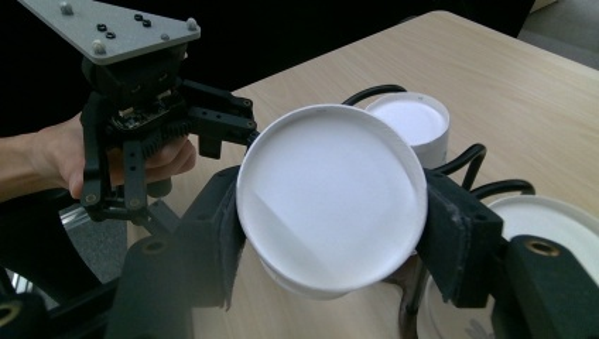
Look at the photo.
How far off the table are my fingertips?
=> roughly 181 mm
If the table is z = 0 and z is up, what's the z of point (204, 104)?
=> roughly 145 mm
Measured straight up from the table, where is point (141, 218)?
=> roughly 141 mm
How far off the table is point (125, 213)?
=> roughly 146 mm
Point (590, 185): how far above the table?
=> roughly 0 mm
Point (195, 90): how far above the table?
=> roughly 156 mm
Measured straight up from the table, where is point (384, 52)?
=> roughly 0 mm
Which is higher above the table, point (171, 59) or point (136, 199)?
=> point (171, 59)
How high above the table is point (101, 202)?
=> roughly 156 mm
